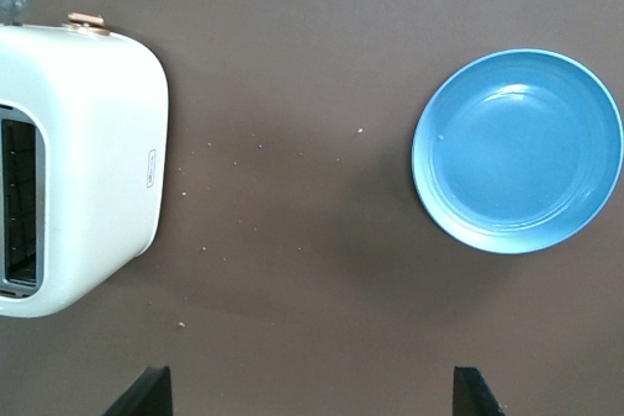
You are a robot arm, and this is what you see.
Getting the white toaster to the blue plate @ 517,152 means moving it which way on screen, right or left?

right

Which vertical image direction should the gripper follow to keep its distance from the blue plate @ 517,152?

down

